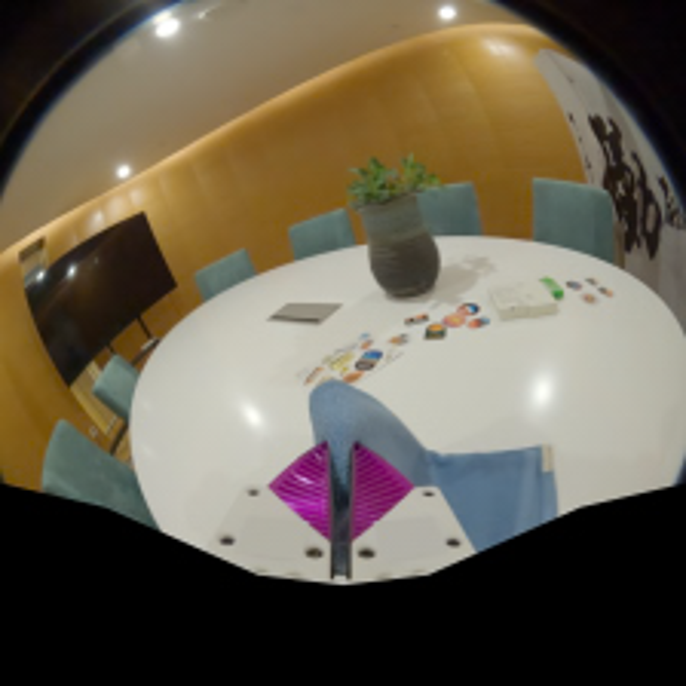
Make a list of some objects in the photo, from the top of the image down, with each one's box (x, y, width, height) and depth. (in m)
green potted plant: [349, 153, 92, 144]; 0.642 m
green object: [349, 153, 92, 55]; 0.540 m
teal chair: [416, 184, 68, 52]; 1.337 m
gray vase: [358, 193, 83, 104]; 0.650 m
teal chair: [288, 208, 67, 52]; 1.763 m
teal chair: [196, 248, 61, 52]; 1.938 m
green object: [539, 276, 25, 24]; 0.482 m
gray notebook: [270, 303, 70, 19]; 0.949 m
colorful sticker: [444, 312, 22, 16]; 0.572 m
colorful sticker: [426, 325, 21, 15]; 0.559 m

